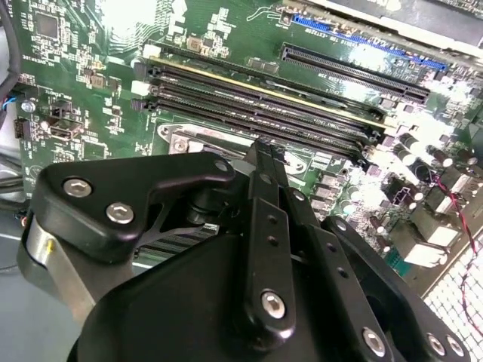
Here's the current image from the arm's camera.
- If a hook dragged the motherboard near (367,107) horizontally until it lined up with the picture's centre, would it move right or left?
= left
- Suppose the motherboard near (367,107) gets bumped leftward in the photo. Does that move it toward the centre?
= yes
